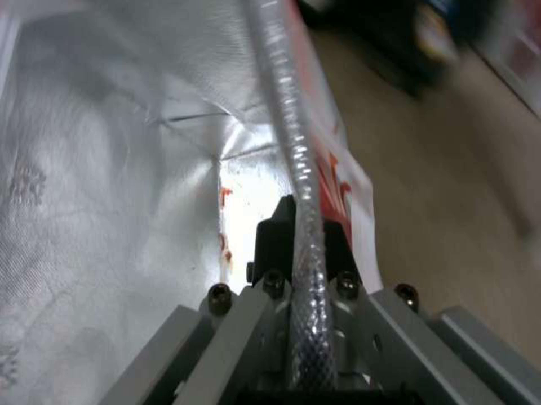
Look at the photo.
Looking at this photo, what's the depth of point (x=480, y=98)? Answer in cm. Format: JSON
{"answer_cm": 88.3}
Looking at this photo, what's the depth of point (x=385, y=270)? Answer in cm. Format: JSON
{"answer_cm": 57.4}
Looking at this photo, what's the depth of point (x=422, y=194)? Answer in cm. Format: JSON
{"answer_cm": 68.3}
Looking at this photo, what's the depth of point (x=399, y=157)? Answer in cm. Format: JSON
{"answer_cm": 72.8}
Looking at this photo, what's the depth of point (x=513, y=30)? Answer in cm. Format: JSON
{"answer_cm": 88.9}
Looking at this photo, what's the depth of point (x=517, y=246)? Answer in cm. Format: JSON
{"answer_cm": 65.1}
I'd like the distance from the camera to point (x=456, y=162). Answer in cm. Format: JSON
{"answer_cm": 74.6}
